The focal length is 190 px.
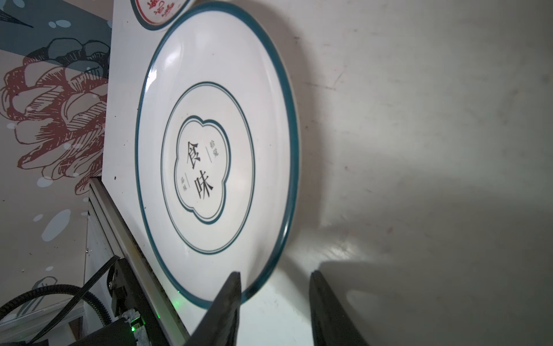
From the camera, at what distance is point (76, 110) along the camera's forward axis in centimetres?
33.9

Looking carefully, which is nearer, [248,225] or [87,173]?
[248,225]

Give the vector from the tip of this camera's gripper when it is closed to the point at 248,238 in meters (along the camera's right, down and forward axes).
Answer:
(-0.015, -0.013, 0.021)

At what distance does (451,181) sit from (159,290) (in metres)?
0.281

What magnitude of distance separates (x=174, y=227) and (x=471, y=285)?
0.184m

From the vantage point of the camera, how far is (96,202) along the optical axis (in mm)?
365

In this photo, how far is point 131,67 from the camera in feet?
0.775

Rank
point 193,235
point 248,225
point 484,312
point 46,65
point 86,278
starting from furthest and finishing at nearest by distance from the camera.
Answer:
1. point 86,278
2. point 46,65
3. point 193,235
4. point 248,225
5. point 484,312

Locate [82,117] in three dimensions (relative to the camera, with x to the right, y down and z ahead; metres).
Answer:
(-0.348, -0.089, 0.349)

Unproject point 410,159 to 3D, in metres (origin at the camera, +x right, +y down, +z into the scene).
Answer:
(0.049, -0.004, 0.071)

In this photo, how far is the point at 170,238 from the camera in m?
0.165

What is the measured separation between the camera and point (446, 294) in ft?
0.218

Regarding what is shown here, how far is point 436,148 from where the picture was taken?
0.217ft

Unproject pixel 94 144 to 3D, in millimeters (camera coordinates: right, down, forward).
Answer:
(-351, -45, 374)

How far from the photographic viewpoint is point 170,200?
174 millimetres

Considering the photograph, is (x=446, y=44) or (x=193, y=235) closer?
(x=446, y=44)

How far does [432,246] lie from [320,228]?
4.2cm

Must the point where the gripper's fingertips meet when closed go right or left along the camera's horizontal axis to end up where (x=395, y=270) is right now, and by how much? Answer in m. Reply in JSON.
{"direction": "right", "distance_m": 0.047}

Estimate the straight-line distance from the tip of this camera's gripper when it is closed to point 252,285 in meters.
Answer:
0.012

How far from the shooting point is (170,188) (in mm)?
175

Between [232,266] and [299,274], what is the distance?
0.150 feet

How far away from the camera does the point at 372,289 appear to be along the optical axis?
0.080 meters

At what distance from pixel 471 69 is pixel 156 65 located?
0.620ft

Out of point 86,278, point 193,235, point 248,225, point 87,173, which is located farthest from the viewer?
point 86,278

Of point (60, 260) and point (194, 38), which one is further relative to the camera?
point (60, 260)

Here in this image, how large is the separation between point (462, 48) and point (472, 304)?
0.252 ft

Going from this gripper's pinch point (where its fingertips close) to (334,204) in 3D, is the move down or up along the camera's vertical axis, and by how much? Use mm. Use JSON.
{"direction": "up", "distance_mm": 36}
